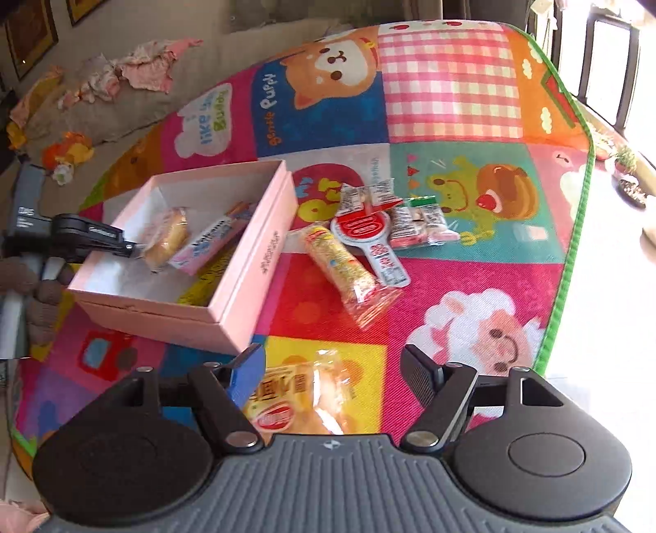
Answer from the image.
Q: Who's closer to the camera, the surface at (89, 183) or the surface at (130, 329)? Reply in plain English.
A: The closer one is the surface at (130, 329).
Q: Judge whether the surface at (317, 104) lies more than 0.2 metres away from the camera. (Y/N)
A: Y
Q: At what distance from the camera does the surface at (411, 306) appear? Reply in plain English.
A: Somewhere near 0.252 metres.
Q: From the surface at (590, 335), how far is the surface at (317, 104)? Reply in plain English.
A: ~0.435 metres
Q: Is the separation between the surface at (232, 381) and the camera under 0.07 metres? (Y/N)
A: N
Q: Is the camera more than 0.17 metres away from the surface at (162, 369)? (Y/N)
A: Y
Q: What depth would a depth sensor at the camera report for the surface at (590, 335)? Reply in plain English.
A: Depth: 0.203 metres.
